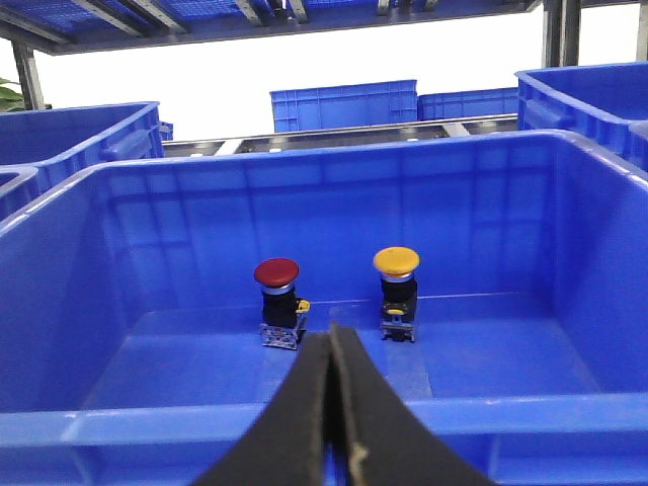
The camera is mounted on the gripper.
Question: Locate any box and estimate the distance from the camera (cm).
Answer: <223, 377>, 41.2cm

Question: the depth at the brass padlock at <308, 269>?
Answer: I can't spot any brass padlock.

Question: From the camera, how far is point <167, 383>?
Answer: 41.2cm

